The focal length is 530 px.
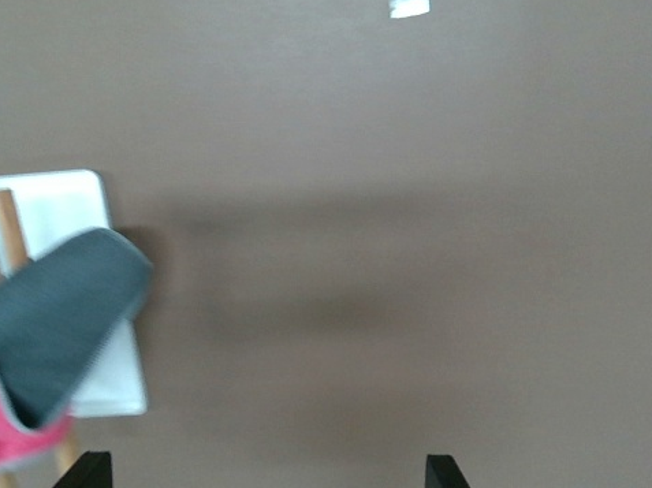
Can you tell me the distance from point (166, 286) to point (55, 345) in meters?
0.12

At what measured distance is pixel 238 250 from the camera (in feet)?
1.57

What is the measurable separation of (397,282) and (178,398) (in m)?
0.24

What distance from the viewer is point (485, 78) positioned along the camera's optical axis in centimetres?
44.2

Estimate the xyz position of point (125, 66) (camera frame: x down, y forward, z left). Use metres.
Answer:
(-0.147, 0.436, 0.166)

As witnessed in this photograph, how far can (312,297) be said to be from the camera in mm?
489

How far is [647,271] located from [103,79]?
0.51 metres

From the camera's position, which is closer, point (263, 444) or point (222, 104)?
point (222, 104)

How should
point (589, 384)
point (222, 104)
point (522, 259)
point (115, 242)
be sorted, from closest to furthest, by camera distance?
1. point (115, 242)
2. point (222, 104)
3. point (522, 259)
4. point (589, 384)

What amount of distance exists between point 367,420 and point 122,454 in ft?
0.84

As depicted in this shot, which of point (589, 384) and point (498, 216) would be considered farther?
point (589, 384)

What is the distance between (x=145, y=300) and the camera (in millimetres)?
489

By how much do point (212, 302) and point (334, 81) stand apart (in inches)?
8.86

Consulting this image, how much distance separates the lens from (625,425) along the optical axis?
0.53 meters

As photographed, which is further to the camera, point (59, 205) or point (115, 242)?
point (59, 205)

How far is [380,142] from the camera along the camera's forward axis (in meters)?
0.45

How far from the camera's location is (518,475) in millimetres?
542

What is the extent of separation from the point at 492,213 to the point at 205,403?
328 mm

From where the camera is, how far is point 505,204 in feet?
1.54

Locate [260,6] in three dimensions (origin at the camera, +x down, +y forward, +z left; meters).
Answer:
(-0.189, 0.425, 0.052)

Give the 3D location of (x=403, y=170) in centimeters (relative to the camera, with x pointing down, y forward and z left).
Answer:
(-6.3, 46.0, -6.6)

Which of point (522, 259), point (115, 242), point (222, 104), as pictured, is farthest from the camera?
point (522, 259)

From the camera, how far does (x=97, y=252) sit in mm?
396
